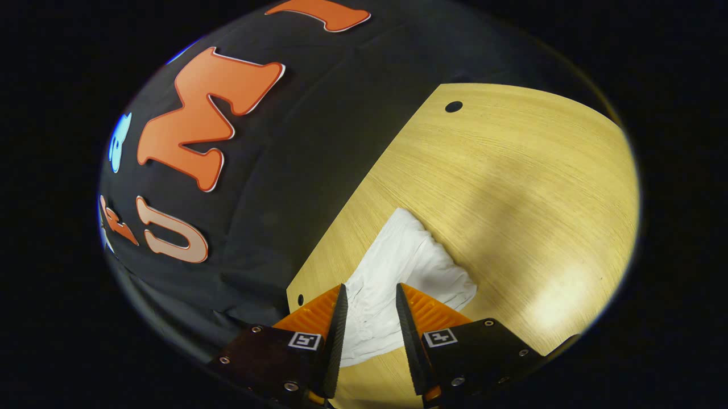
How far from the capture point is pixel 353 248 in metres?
0.44

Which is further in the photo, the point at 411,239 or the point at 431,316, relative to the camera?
the point at 411,239

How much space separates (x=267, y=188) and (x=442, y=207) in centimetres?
38.9

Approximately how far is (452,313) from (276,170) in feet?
1.41

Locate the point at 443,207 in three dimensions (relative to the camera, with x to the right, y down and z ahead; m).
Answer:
(0.141, -0.004, 0.305)

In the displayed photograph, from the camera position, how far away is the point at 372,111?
0.40m

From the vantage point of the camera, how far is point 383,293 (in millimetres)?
259

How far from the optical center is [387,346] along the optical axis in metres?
0.20

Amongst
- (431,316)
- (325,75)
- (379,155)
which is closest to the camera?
(431,316)

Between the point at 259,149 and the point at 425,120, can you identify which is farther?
the point at 425,120

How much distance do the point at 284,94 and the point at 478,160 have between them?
412mm

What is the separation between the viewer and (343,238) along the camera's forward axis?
49.5 cm

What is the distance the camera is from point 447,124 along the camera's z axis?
0.37 meters

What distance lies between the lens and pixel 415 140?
1.427ft

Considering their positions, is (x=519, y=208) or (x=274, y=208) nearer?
(x=519, y=208)

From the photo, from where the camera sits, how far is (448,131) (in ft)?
1.18

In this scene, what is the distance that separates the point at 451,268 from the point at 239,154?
45.5 cm

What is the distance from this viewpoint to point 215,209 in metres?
0.34

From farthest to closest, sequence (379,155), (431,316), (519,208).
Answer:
(379,155) > (519,208) > (431,316)

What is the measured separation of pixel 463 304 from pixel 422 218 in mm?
195

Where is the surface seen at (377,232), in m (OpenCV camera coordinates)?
(0.027, 0.060, 0.402)

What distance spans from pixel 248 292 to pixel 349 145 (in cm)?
72.2

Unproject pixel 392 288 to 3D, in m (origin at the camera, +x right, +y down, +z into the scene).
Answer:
(0.042, 0.137, 0.252)
